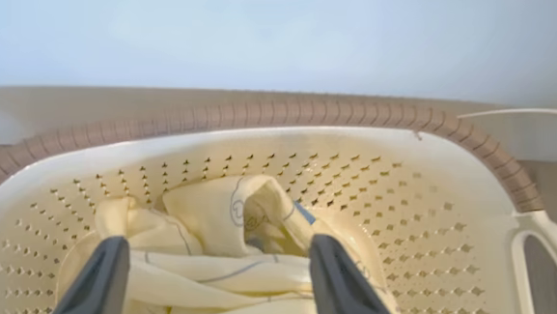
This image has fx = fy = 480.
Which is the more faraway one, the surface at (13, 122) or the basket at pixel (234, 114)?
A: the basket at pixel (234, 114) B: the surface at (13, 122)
B

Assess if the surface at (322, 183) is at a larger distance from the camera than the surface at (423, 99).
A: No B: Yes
B

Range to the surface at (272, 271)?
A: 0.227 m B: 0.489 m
A

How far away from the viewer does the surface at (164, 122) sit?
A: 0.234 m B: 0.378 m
A

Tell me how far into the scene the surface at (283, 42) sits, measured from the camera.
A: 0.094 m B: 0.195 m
B

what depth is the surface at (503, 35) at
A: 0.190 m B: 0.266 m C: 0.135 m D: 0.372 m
A

